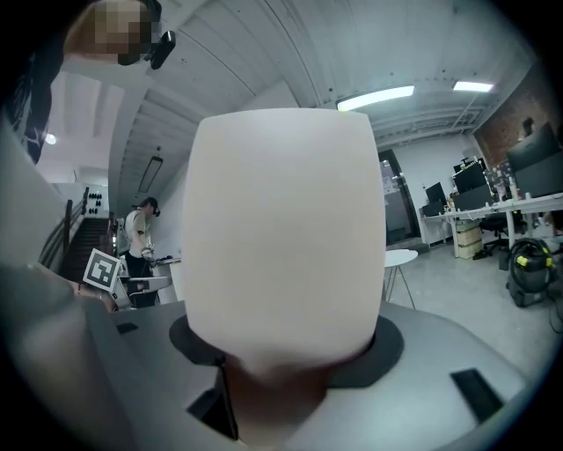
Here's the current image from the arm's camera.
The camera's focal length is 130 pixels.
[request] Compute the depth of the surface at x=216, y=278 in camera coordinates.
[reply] ~2.0 inches
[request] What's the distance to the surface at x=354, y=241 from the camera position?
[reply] ~1.9 inches
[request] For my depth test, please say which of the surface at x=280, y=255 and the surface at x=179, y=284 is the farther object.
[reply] The surface at x=179, y=284
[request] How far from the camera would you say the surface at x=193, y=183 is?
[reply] ~2.2 inches
